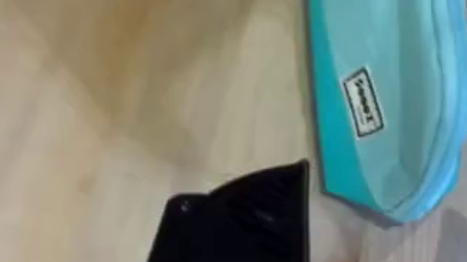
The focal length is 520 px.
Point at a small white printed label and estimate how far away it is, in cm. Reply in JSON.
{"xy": [355, 85], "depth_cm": 26.2}
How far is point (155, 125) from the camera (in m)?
0.286
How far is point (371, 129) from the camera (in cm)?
25.5
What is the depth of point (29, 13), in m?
0.295
